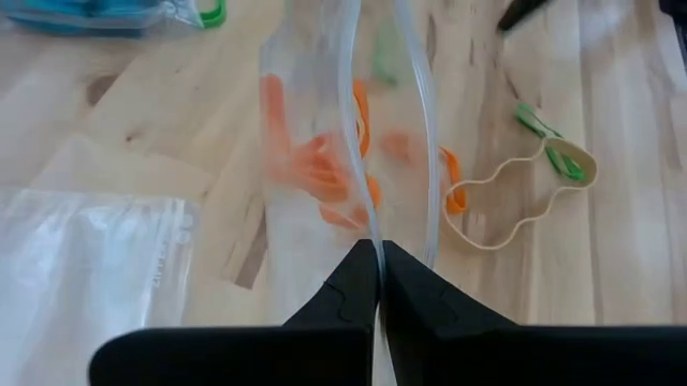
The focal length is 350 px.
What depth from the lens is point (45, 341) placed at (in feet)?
0.530

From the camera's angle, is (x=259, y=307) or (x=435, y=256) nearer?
(x=259, y=307)

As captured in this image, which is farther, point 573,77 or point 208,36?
point 573,77

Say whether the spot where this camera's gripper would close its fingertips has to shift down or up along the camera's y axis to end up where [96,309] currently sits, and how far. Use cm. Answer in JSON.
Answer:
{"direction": "down", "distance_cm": 3.7}

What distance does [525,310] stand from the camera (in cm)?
22.8

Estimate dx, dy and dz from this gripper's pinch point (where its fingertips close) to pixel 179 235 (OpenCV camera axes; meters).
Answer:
(-0.104, 0.003, 0.086)

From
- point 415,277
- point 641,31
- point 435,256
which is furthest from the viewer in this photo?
point 641,31

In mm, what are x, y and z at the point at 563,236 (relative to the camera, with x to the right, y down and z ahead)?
(163, 30, 260)

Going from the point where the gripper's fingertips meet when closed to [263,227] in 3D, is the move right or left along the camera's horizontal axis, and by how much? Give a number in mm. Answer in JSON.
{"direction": "left", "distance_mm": 60}

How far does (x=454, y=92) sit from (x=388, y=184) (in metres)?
0.115

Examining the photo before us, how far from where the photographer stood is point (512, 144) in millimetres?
286

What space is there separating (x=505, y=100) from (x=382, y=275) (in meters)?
0.277

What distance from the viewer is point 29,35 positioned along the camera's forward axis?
22.3 cm

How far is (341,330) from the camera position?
0.115 ft

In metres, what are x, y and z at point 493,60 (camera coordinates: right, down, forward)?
(0.138, -0.128, 0.326)

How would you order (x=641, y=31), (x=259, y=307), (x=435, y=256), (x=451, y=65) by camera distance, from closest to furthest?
(x=259, y=307) → (x=435, y=256) → (x=451, y=65) → (x=641, y=31)

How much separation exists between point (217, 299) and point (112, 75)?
0.537 ft

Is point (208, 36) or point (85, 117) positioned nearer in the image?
point (85, 117)

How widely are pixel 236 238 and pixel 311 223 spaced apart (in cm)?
4.5

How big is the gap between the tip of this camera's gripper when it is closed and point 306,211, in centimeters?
11.5

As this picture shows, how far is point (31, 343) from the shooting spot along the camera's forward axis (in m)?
0.160

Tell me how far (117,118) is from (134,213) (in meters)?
0.066

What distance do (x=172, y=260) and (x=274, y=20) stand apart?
201 millimetres

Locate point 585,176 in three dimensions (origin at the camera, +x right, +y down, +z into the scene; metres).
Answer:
(0.197, -0.016, 0.283)

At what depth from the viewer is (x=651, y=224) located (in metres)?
0.286

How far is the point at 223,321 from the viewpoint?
183 millimetres

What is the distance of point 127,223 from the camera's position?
0.627ft
